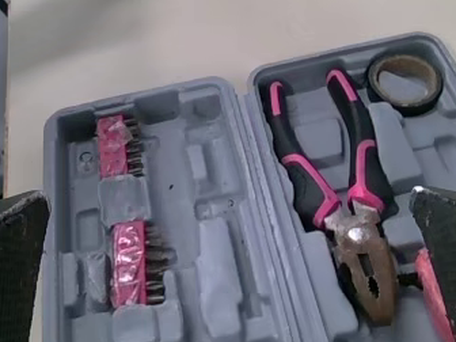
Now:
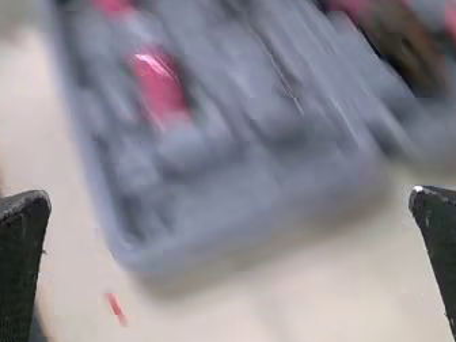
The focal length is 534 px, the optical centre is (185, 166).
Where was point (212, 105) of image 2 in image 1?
[175, 297]
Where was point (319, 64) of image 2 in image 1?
[279, 282]
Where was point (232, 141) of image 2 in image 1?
out of view
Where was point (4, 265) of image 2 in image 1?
on the gripper
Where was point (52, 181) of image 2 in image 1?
hidden
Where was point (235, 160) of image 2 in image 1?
out of view
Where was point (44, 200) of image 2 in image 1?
on the gripper
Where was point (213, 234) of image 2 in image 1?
out of view
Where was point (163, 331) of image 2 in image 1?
out of view
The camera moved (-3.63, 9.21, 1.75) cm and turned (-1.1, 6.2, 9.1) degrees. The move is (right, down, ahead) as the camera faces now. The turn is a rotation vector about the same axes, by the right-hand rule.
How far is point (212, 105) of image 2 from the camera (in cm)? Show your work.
Match in image 1: (175, 297)
Lens distortion: small
Without the rotation = (175, 297) rotated by (1.1, -6.2, -9.1) degrees = (137, 291)
Parallax in y = 291 − 105 = 186 px
Pixels from centre = 291 − 166 = 125 px
Depth = (focal length × move down − pixels from centre × move ahead) ÷ parallax = (534 × 9.21 − 125 × 1.75) ÷ 186 = (4918.14 − 218.75) ÷ 186 = 4699.39 ÷ 186 = 25.3 cm
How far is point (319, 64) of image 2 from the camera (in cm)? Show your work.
Match in image 1: (279, 282)
Lens distortion: small
Without the rotation = (279, 282) rotated by (1.1, -6.2, -9.1) degrees = (236, 258)
Parallax in y = 258 − 64 = 194 px
Pixels from centre = 258 − 166 = 92 px
Depth = (focal length × move down − pixels from centre × move ahead) ÷ parallax = (534 × 9.21 − 92 × 1.75) ÷ 194 = (4918.14 − 161) ÷ 194 = 4757.14 ÷ 194 = 24.5 cm
